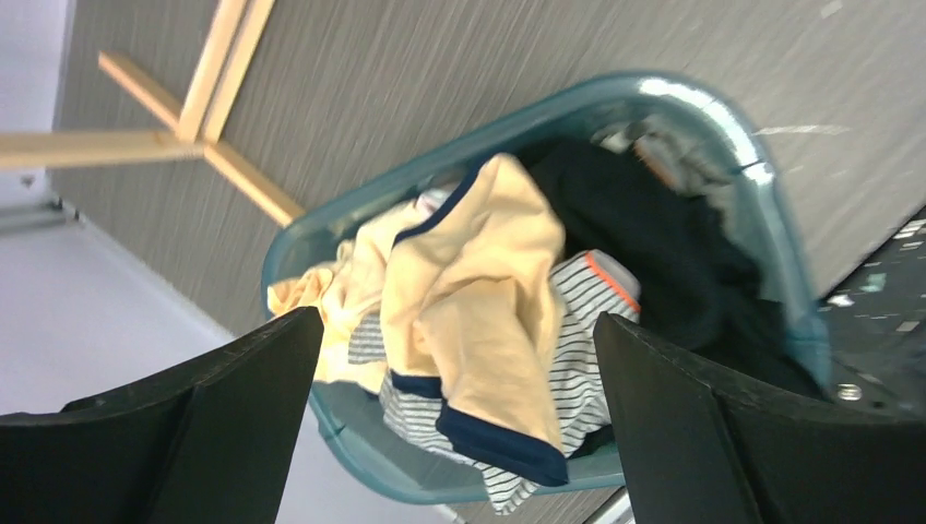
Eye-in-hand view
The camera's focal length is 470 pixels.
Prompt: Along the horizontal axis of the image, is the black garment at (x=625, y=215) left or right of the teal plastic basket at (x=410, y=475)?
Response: right

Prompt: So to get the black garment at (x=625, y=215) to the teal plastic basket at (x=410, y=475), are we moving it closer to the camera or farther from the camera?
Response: farther

